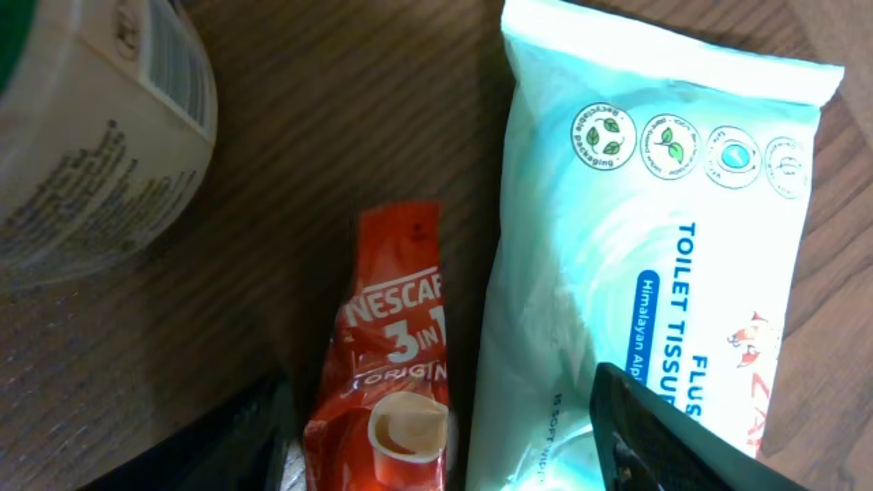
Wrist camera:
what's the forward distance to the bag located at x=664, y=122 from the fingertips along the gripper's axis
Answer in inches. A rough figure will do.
1 in
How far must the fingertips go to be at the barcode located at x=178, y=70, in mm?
77 mm
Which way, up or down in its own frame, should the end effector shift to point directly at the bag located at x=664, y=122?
Up
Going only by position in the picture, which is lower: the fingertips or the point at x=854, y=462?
The point at x=854, y=462
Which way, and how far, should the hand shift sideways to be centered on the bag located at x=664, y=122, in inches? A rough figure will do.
Right by 2 in
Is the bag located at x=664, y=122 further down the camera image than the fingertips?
No
